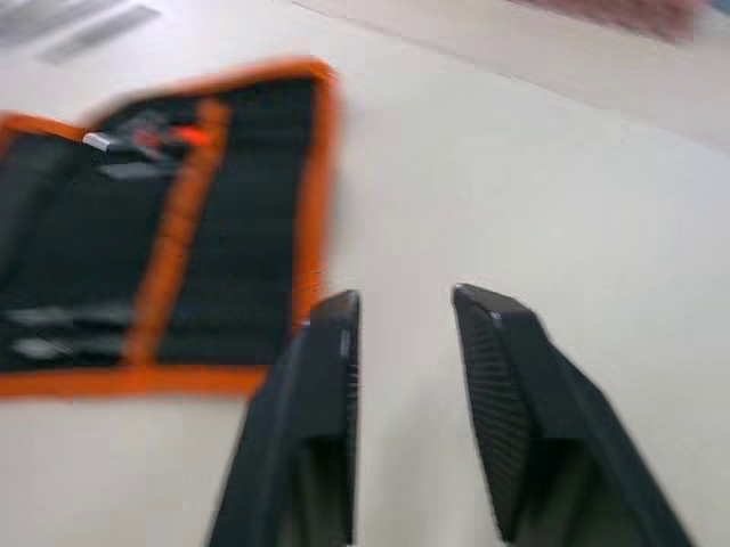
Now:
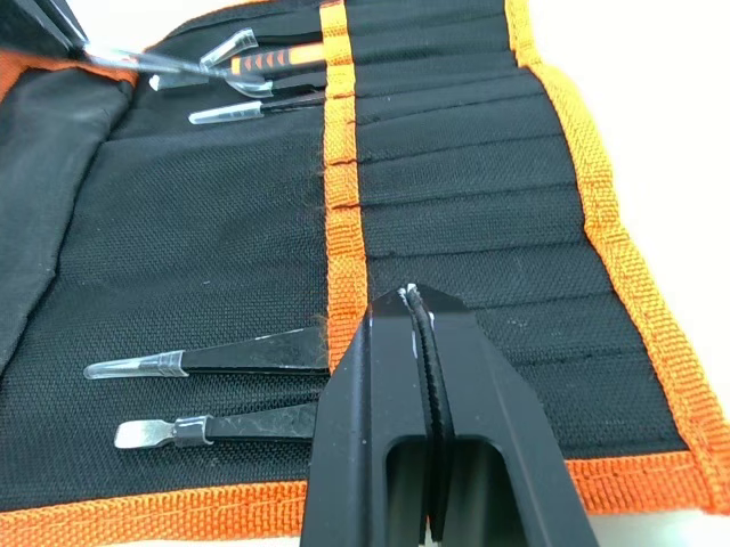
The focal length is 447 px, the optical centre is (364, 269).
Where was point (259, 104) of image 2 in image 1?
[143, 172]
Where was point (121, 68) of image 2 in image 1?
[66, 136]
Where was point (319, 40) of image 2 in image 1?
[197, 130]
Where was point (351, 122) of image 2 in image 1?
[192, 190]
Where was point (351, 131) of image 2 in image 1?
[189, 196]
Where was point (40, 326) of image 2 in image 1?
out of view
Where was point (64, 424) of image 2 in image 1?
out of view
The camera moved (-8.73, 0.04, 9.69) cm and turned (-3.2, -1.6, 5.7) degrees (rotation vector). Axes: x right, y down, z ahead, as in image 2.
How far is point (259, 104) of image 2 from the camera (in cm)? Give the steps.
In image 1: (143, 172)
Lens distortion: small
Corrected for the turn = (143, 172) rotated by (3.2, 1.6, -5.7) degrees = (146, 169)
Disparity in x = 146 − 259 = -113 px
Pixels from centre = 146 − 364 = -218 px
Depth = (focal length × move right − pixels from centre × move ahead) ÷ disparity = (447 × (-8.73) − (-218) × 9.69) ÷ (-113) = (-3902.31 − (-2112.42)) ÷ (-113) = -1789.89 ÷ (-113) = 15.8 cm
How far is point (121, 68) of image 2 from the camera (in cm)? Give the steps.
In image 1: (66, 136)
Lens distortion: small
Corrected for the turn = (66, 136) rotated by (3.2, 1.6, -5.7) degrees = (66, 141)
Disparity in y = 141 − 68 = 73 px
Pixels from centre = 141 − 269 = -128 px
Depth = (focal length × move down − pixels from centre × move ahead) ÷ disparity = (447 × 0.04 − (-128) × 9.69) ÷ 73 = (17.88 − (-1240.32)) ÷ 73 = 1258.2 ÷ 73 = 17.2 cm
